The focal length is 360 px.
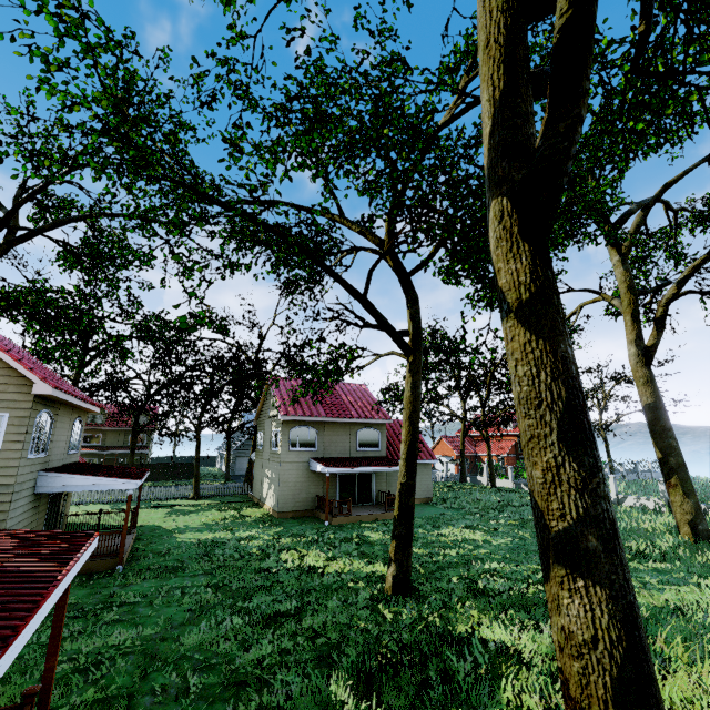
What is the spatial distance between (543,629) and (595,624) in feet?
22.5

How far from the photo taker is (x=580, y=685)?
3.64 m

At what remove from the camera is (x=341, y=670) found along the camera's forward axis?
712 cm

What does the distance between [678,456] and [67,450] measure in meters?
28.8

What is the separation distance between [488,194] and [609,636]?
531 centimetres

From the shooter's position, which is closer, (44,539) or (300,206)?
(44,539)

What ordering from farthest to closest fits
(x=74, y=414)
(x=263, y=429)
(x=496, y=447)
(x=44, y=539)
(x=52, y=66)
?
(x=496, y=447) > (x=263, y=429) > (x=74, y=414) > (x=52, y=66) > (x=44, y=539)

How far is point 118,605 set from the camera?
1039 centimetres

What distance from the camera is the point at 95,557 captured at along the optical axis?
13172 millimetres

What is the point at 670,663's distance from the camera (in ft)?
23.9

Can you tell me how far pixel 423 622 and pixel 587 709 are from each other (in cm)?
663

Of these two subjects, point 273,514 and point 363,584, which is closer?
point 363,584

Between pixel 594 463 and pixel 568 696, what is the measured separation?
250 cm

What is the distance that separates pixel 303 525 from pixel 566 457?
760 inches

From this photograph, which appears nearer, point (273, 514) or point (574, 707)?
point (574, 707)

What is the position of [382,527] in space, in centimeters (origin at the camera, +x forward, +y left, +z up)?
(1980, -152, -962)

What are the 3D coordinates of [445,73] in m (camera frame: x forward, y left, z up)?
(14.00, -3.57, 11.09)

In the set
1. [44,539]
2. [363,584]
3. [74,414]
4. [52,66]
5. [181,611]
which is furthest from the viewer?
[74,414]

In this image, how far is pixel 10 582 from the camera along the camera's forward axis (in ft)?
12.1

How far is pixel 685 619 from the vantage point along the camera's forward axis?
9.20 m

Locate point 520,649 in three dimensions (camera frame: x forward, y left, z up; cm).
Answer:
(820, -383, -681)

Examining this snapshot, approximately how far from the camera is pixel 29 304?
22062 mm

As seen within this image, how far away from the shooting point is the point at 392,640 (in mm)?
8484
